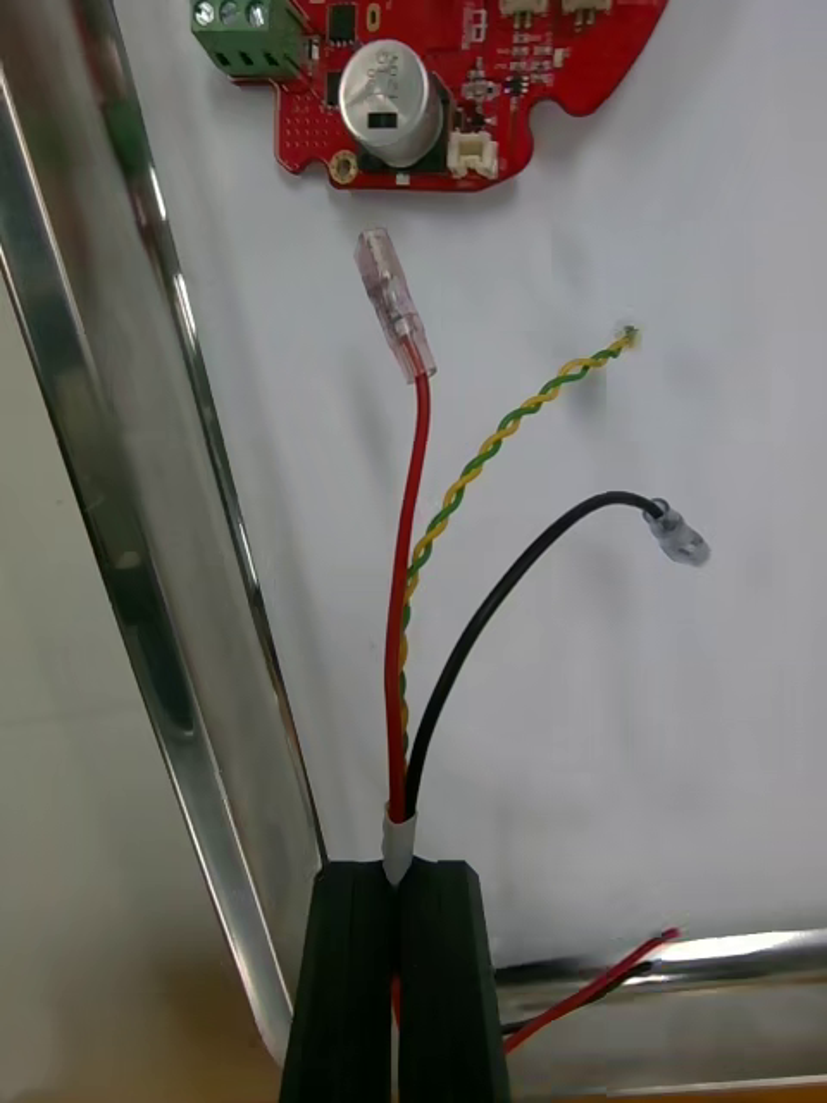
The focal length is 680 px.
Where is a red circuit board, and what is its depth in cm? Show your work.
Position in the image: (481, 59)
Opposite edges: (276, 95), (609, 95)
Span in pixels = 609 - 276 = 333 px
Actual span: about 6.3 cm
Distance from the camera = focal length * actual span / span in pixels = 680 * 6.3 / 333 = 12.9 cm
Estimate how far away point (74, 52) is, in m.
0.124
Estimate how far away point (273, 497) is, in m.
0.159
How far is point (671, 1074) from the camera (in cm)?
16.8
